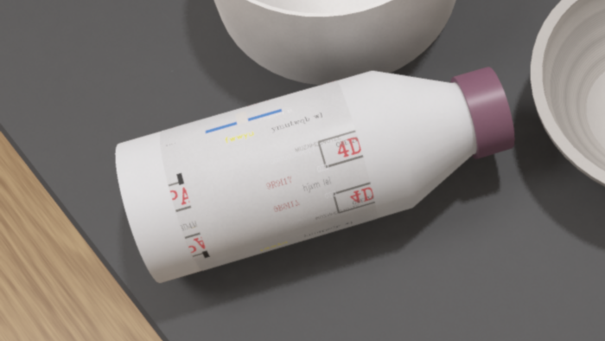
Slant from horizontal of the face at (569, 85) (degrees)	46°
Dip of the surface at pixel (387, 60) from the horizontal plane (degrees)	89°
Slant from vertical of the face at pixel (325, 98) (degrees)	62°
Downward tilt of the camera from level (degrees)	67°
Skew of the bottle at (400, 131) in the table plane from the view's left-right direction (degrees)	15°
